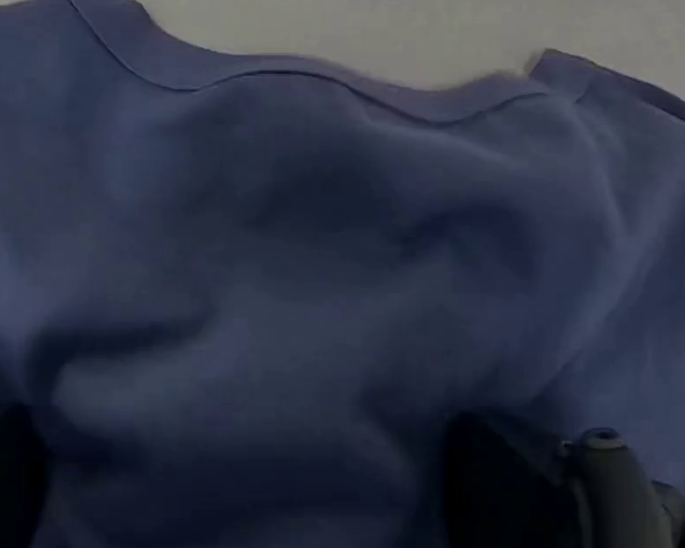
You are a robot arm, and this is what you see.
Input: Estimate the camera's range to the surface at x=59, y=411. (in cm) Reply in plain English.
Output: I'd estimate 9.2 cm.
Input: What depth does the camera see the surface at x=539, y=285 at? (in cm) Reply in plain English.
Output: It's about 11.5 cm away.
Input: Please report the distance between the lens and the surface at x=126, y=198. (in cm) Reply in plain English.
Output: Roughly 10.1 cm.
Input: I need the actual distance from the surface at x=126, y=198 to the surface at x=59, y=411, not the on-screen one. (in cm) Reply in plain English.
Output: It comes to 4.9 cm.
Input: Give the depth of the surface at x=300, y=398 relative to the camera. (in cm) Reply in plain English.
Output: The depth is 9.8 cm.
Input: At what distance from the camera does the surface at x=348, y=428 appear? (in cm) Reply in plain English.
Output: Roughly 10.1 cm.
